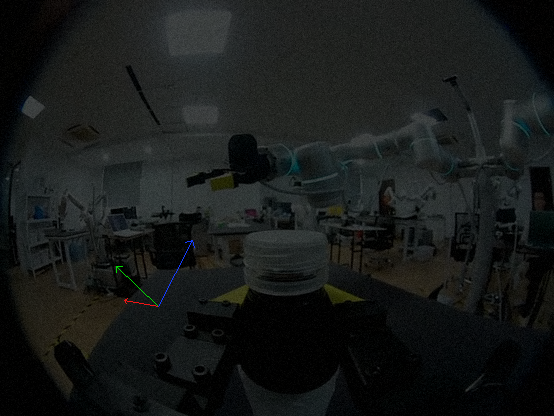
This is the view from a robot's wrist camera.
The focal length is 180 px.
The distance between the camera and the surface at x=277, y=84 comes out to 1.67 metres.
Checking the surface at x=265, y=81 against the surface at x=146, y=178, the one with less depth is the surface at x=265, y=81.
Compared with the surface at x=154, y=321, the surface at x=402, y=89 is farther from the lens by 1.25 metres.
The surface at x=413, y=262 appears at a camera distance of 2.84 metres.
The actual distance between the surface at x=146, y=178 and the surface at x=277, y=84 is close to 3.19 metres.
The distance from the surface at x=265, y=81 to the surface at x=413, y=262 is 3.81 metres.
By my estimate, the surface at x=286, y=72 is 1.46 metres from the camera.
